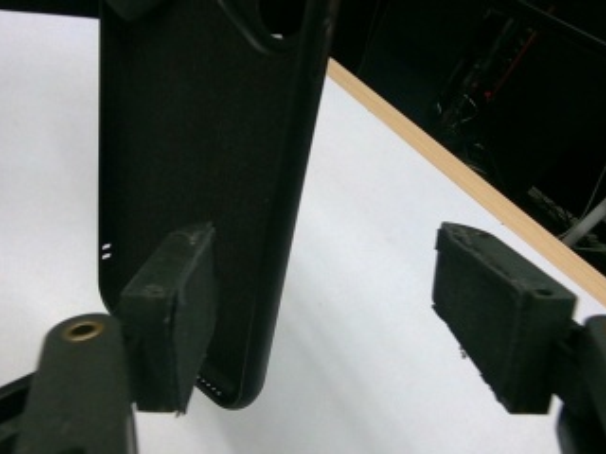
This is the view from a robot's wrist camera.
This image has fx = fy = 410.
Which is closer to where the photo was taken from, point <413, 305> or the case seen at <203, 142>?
The case seen at <203, 142>.
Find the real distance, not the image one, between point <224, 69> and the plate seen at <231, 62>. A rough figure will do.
Not in frame.
